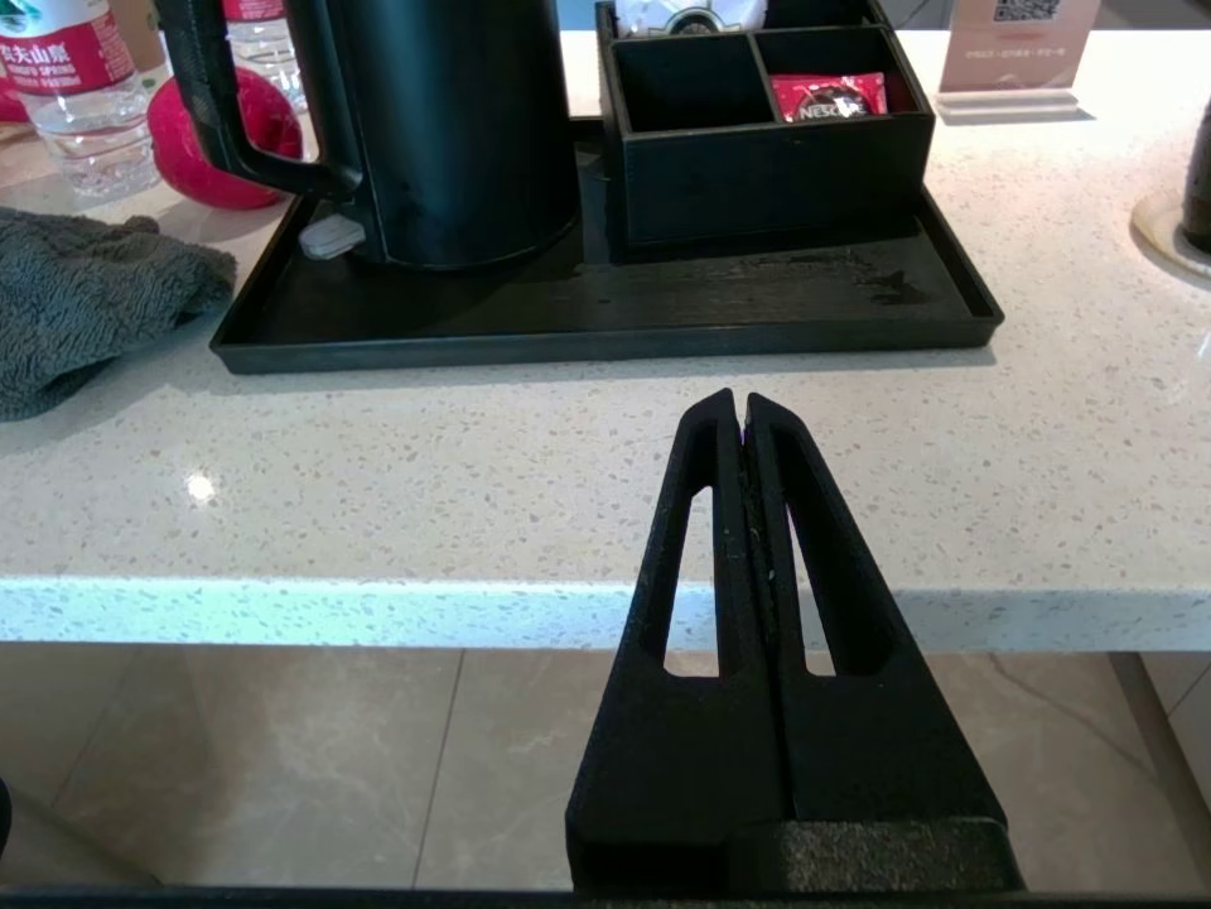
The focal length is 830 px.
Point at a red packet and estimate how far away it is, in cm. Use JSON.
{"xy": [811, 96], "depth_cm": 47.6}
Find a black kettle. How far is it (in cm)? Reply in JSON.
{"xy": [435, 90], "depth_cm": 36.4}
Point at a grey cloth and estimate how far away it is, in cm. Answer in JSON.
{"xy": [27, 294], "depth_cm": 33.8}
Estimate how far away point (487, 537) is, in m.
0.304
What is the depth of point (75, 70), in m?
0.450
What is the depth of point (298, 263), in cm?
42.9
